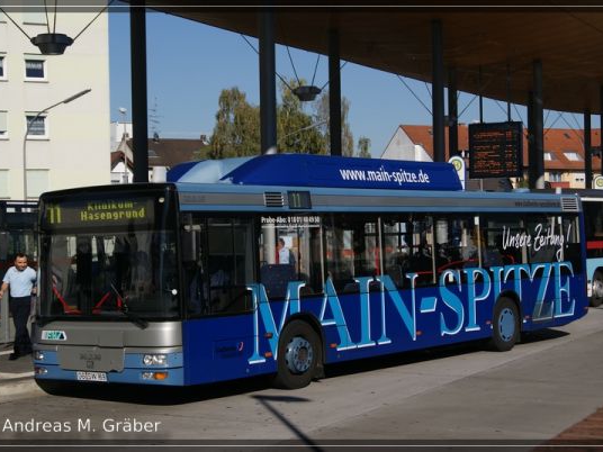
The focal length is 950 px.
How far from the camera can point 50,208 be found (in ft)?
38.5

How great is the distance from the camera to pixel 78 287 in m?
11.4

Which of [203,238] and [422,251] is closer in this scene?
[203,238]

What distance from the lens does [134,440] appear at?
30.4 ft

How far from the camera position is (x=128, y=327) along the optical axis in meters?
10.8

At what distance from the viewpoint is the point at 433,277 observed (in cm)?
1492

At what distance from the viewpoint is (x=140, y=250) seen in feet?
36.0

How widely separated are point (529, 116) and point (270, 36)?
25547 millimetres

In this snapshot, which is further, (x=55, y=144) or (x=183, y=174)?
(x=55, y=144)

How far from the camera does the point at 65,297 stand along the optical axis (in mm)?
11452

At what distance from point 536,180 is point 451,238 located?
2378 cm

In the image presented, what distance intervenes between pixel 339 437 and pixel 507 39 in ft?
76.3

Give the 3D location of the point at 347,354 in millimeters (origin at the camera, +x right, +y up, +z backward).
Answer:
(637, -1800, -13280)

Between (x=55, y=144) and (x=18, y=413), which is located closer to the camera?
(x=18, y=413)

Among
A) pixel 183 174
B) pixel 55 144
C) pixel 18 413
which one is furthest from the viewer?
pixel 55 144

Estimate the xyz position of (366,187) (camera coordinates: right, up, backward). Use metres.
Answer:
(0.96, 0.58, -14.13)

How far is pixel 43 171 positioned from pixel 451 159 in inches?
1390

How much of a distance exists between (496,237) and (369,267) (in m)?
3.59

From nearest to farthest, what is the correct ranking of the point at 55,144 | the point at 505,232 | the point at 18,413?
the point at 18,413 < the point at 505,232 < the point at 55,144

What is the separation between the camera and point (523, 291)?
17.1 m

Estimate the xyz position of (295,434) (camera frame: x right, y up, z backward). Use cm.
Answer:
(-6, -206, -938)

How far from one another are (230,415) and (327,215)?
356 centimetres

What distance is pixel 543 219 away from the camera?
58.1 feet
